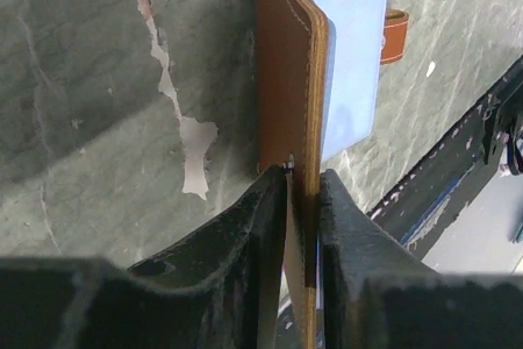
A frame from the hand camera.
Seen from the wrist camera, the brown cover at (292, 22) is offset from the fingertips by 0.2 centimeters left.
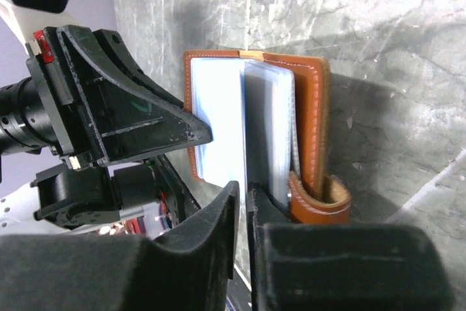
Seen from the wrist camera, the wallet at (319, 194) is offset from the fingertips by 3.1 centimeters right.
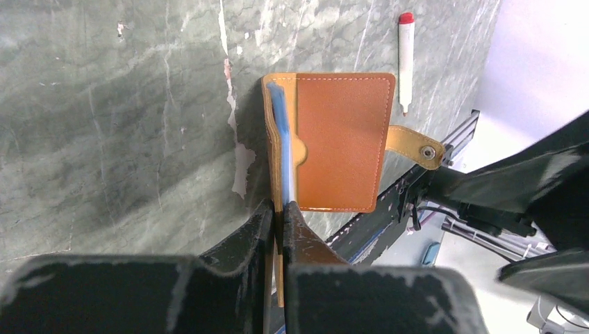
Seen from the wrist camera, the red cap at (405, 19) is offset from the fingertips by 10.6 centimeters right.
